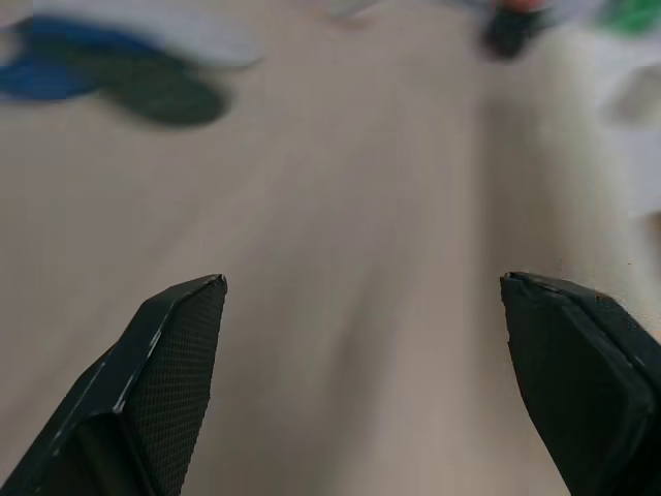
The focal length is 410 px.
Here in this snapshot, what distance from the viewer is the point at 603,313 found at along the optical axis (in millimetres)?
69

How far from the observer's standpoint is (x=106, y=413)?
0.180ft

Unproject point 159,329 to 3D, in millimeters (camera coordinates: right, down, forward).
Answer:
(-27, 14, 67)

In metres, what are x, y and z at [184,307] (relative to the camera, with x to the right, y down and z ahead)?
(-0.026, 0.011, 0.076)

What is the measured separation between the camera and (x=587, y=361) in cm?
6.5

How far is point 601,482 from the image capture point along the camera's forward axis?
6.2cm

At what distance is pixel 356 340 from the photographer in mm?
227

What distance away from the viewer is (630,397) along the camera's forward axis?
0.185 ft

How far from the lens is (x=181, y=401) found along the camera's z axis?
0.07 metres

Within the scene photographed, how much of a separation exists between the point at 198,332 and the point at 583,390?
0.07 meters

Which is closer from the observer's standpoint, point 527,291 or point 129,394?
point 129,394

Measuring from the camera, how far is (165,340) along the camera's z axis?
0.220ft

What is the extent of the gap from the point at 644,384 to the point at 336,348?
17.0 centimetres

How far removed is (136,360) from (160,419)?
1.1cm

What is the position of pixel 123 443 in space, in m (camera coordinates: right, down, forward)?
(-0.029, 0.028, 0.057)

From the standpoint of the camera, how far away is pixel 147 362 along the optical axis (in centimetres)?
6.2

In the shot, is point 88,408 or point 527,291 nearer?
point 88,408

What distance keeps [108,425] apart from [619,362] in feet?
0.24
